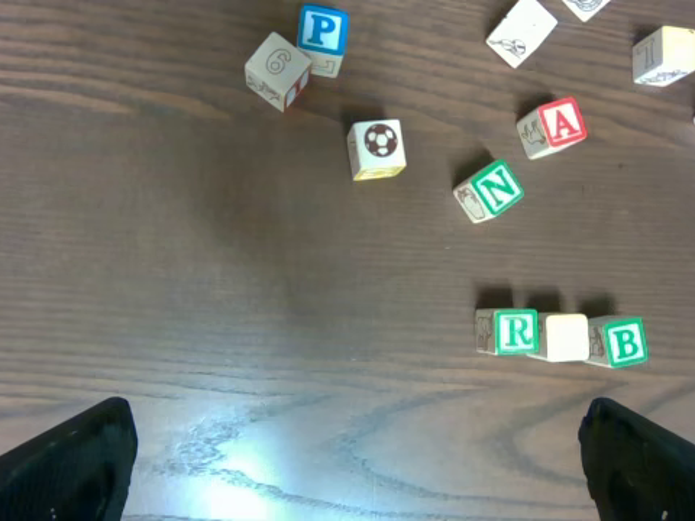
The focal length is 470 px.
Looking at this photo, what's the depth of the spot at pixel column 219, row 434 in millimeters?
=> 297 mm
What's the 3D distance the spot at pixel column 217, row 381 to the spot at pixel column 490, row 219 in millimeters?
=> 216 mm
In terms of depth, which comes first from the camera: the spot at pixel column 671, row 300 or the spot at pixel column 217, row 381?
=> the spot at pixel column 217, row 381
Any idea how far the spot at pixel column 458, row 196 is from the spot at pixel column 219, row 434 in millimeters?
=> 223 mm
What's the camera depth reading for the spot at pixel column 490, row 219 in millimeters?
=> 335 mm
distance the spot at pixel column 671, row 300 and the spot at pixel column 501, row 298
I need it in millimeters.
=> 140 mm
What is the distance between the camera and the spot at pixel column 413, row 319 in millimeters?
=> 321 mm
